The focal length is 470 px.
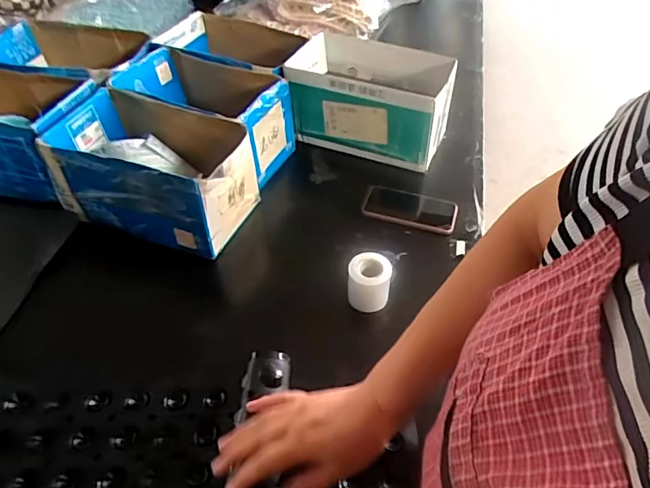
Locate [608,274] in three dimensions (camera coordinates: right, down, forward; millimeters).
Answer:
(139, 15, 214)

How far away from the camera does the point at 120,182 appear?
73.0 centimetres

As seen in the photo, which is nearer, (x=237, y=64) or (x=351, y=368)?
(x=351, y=368)

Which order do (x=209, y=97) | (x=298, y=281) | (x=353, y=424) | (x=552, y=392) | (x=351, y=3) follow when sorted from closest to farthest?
1. (x=552, y=392)
2. (x=353, y=424)
3. (x=298, y=281)
4. (x=209, y=97)
5. (x=351, y=3)

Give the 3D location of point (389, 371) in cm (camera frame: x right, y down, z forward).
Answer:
(6.4, 12.2, 45.2)

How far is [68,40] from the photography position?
1.09m

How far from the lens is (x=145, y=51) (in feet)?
3.12

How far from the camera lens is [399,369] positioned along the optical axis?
1.469 feet

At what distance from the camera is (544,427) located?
22.4cm

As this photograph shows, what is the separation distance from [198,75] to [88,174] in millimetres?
354

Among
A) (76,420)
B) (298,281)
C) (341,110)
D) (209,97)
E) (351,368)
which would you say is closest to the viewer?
(76,420)

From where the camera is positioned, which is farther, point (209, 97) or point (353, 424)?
point (209, 97)

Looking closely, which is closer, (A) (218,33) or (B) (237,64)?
(B) (237,64)

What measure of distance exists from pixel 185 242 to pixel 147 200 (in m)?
0.09

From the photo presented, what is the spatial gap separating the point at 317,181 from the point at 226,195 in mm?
223

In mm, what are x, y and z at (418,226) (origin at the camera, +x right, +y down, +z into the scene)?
(166, -31, 806)

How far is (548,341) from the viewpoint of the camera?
0.23m

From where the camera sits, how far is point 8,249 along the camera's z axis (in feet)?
2.81

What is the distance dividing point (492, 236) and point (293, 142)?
622 mm

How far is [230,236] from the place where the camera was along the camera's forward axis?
2.647ft

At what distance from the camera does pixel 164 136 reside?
85.7cm

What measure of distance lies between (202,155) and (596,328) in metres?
0.74

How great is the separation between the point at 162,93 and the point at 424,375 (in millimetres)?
771
